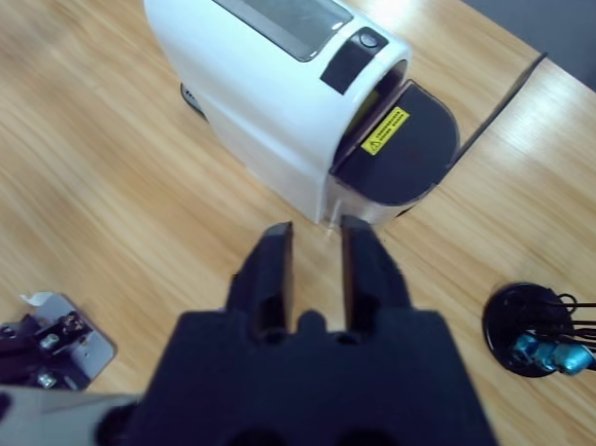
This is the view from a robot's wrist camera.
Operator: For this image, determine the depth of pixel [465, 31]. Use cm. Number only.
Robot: 46.1
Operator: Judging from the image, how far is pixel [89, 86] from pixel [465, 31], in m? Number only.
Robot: 0.560
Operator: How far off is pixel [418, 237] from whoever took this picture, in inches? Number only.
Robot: 15.3
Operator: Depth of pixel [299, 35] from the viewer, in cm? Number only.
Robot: 20.3
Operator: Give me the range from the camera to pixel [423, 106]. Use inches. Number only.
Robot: 9.6
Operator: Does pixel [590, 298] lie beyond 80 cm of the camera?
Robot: No
